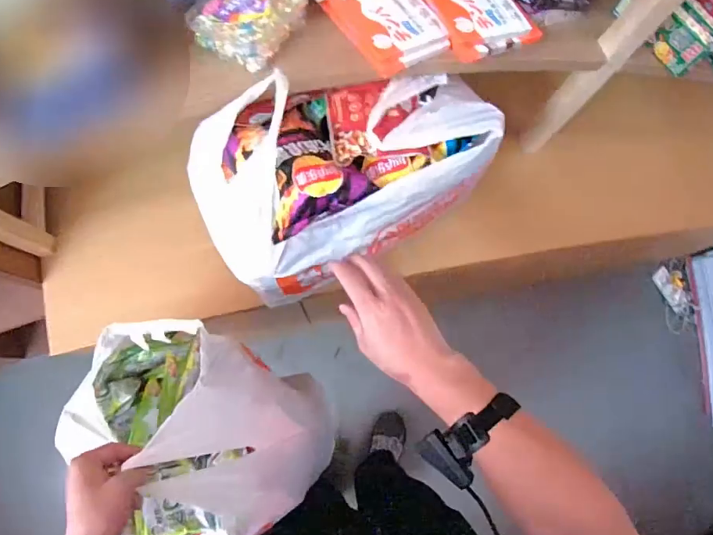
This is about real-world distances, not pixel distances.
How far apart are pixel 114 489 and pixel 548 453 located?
1.344 feet

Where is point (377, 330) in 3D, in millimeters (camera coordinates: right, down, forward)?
(21, 64, 482)

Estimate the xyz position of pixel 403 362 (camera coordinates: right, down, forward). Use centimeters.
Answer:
(4.7, 9.5, 47.3)

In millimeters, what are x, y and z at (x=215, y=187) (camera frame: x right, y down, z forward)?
(-161, -96, 532)

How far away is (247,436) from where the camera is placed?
20.80 inches

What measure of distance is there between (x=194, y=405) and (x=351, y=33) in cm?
46.9

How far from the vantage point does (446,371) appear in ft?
1.527

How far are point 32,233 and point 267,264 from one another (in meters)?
0.525

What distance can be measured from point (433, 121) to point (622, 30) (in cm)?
30.4

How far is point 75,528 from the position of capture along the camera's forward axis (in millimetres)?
326

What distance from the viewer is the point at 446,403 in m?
0.463

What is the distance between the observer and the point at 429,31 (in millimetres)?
517

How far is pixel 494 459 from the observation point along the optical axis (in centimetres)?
42.7

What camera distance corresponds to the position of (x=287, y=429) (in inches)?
22.15

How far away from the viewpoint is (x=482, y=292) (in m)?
2.264

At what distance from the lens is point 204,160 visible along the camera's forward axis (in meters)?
0.534
